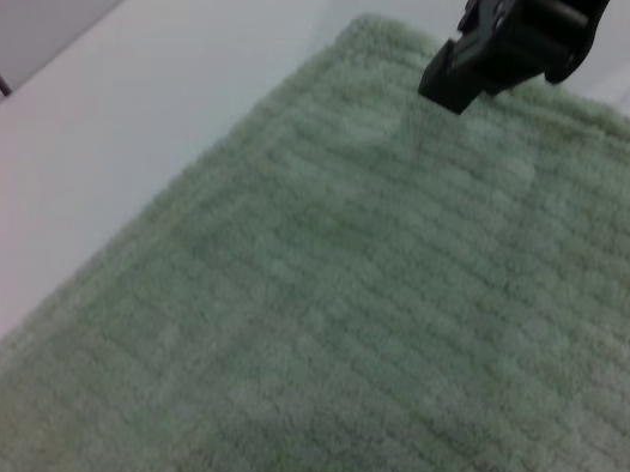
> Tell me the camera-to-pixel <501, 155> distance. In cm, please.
30.0 cm.
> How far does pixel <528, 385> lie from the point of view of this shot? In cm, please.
24.6 cm.
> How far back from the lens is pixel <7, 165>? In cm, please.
34.7 cm.
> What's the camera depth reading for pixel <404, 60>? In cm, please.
33.6 cm.
